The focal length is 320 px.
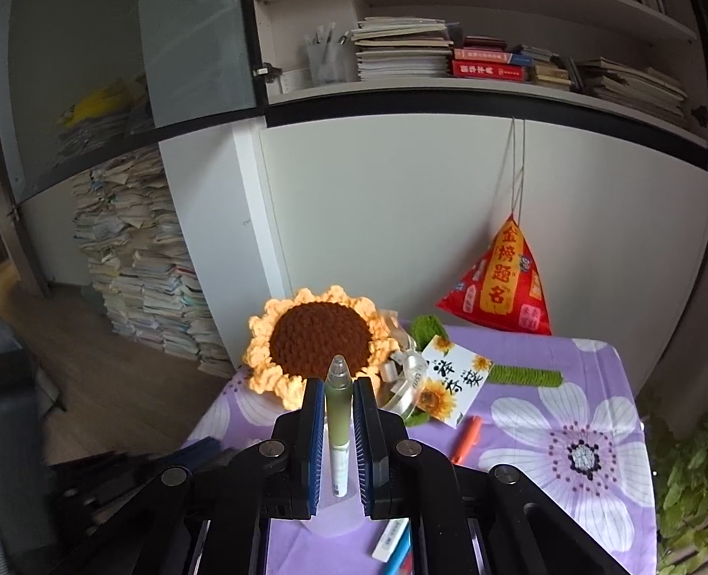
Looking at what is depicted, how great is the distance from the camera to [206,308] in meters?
1.01

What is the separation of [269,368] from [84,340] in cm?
177.3

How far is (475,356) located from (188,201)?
0.68 metres

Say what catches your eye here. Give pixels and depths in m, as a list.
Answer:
- slim pale-green pen [339,417]: 0.124 m
- knobbly crocheted sunflower [319,346]: 0.373 m

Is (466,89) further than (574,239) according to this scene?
No

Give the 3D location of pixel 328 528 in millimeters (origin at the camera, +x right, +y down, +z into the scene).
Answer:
(-21, 223, 237)

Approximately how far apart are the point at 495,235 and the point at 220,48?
2.245 ft

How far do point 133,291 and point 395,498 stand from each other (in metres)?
1.41

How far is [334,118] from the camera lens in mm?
558

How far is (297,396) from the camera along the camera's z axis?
1.130 ft

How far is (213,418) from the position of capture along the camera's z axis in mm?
369

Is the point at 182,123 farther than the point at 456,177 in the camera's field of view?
No

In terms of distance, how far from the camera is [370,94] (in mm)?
529

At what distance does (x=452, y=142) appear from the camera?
20.50 inches

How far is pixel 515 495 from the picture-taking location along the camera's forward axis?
0.06m

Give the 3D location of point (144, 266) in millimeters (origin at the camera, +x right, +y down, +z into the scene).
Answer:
(-771, -86, 1004)

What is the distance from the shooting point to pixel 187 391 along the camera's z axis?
3.491ft

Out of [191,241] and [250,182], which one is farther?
[191,241]
